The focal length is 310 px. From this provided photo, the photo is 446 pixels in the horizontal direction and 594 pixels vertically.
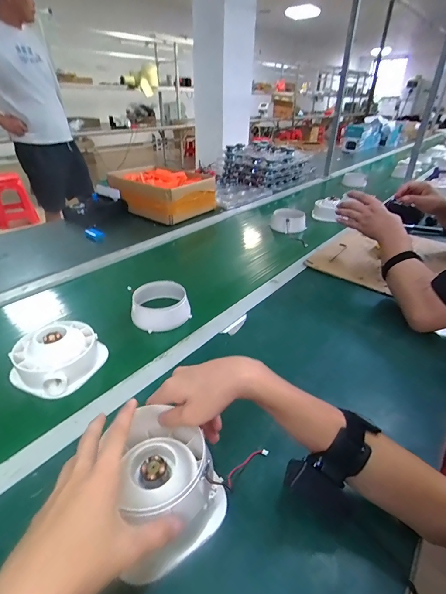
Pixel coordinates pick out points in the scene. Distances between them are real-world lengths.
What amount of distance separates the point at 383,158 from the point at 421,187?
6.612 feet

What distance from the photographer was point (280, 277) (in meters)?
0.81

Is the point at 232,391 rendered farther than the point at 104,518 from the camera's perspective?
Yes

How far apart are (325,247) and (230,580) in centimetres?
86.5

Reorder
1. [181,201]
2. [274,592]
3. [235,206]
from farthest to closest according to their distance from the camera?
1. [235,206]
2. [181,201]
3. [274,592]

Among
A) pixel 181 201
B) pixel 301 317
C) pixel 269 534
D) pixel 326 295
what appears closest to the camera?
pixel 269 534

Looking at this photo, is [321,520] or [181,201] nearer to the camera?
[321,520]

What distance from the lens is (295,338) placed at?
24.45 inches

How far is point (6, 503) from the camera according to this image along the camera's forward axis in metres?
0.36

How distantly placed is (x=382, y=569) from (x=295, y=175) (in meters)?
1.70

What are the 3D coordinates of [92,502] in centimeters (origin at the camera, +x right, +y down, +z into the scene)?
(-9.9, 15.6, 23.6)

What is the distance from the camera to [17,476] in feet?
1.32

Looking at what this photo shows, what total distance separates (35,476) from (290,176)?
5.488 ft

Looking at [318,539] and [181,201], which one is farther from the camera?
[181,201]

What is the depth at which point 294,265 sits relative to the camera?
89.9 cm

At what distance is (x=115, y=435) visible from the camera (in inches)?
11.37

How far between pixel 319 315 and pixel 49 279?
2.194 feet

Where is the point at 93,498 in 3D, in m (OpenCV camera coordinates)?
(-0.099, 0.154, 0.239)

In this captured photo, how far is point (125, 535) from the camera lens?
0.776 ft

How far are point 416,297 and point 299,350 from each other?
0.26 m

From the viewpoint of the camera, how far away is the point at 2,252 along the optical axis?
37.71 inches

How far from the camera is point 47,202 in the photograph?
201.6 centimetres

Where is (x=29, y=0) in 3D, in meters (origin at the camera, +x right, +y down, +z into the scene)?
(-0.952, -1.458, 1.537)
